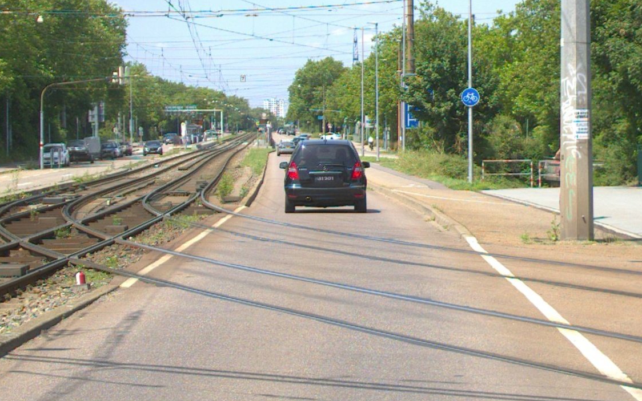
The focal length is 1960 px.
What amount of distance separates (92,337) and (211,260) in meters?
9.65

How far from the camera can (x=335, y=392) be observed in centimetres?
1182

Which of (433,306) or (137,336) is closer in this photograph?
(137,336)

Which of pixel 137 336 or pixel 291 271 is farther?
pixel 291 271

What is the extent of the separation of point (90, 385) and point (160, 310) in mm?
5247

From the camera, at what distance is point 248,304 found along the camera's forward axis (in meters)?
18.1

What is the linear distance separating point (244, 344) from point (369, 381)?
245 centimetres

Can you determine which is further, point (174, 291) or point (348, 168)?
point (348, 168)

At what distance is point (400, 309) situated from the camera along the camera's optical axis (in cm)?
1751

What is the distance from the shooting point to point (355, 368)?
43.3 ft

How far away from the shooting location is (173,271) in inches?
889

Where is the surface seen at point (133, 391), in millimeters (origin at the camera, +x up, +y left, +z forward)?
(-1155, 1140, 11978)

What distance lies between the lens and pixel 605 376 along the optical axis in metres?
12.9

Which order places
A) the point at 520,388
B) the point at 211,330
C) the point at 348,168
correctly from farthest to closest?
the point at 348,168, the point at 211,330, the point at 520,388

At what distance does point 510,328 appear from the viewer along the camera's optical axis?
619 inches

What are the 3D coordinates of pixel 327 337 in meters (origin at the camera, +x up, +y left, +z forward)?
(-1.06, -0.05, 15.21)

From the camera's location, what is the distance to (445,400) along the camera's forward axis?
1150cm

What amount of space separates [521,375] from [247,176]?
42630 mm

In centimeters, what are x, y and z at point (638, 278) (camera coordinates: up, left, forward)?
(-83, -340, 2088)

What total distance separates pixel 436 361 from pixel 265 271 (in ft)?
29.6

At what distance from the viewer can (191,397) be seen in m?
11.7

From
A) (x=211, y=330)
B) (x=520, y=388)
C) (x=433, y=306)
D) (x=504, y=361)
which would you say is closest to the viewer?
(x=520, y=388)

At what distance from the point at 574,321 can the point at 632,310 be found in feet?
3.85
